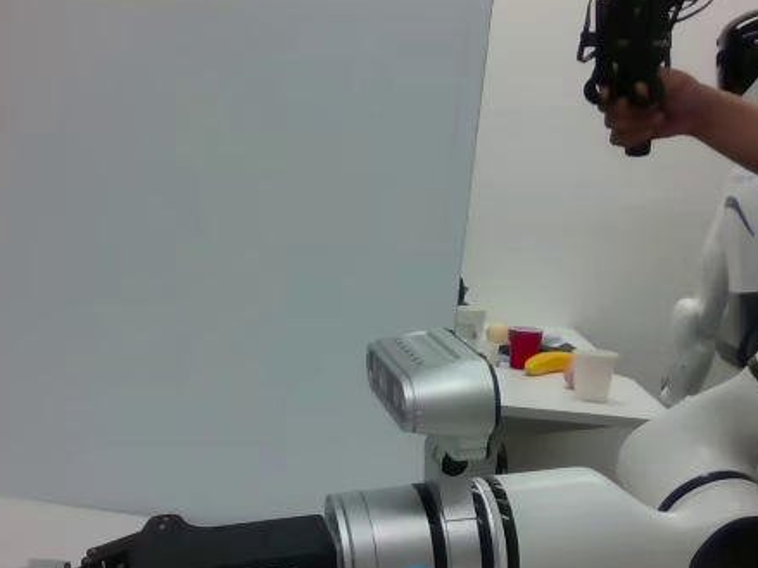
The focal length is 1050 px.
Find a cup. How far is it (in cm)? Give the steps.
Position in the image: (591, 365)
Opposite edges: (589, 401), (596, 352)
Span in the image = sqrt((596 - 589)**2 + (401 - 352)**2) = 49 px
Physical span ~ 8.8 cm
Distance from the camera = focal length * physical span / span in the image = 1050 * 8.8 / 49 = 188.6 cm
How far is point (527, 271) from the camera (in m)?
2.566
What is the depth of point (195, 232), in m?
0.830
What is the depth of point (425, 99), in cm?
79.1
